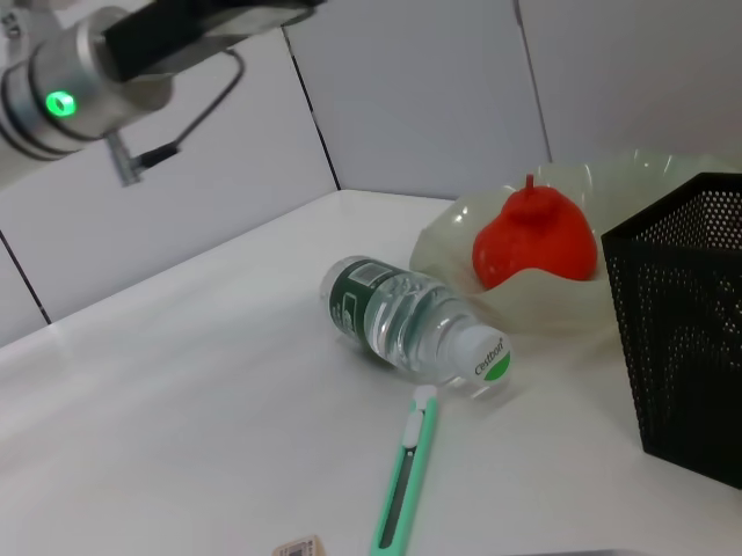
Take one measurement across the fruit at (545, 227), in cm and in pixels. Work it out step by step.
Actual size: about 7.6 cm
Endpoints: (478, 234), (588, 224)
Apparent size = sqrt((588 - 478)^2 + (234 - 224)^2) = 110 px
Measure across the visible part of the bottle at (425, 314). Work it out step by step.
Actual size: about 6.0 cm
Endpoints: (391, 362), (446, 287)
Apparent size = sqrt((446 - 391)^2 + (362 - 287)^2) = 93 px
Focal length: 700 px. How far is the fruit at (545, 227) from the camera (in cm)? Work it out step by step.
Distance from the camera = focal length * actual size / apparent size = 700 * 7.6 / 110 = 48.4 cm
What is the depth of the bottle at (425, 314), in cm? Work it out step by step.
Distance from the camera = focal length * actual size / apparent size = 700 * 6.0 / 93 = 45.2 cm
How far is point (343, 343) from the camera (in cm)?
53.1
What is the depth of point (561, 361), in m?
0.418
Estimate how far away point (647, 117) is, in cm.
52.9
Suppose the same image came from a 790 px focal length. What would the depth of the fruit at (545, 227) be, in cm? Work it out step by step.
Distance from the camera = focal length * actual size / apparent size = 790 * 7.6 / 110 = 54.6 cm
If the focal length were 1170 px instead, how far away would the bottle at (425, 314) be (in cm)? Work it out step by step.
Distance from the camera = focal length * actual size / apparent size = 1170 * 6.0 / 93 = 75.5 cm
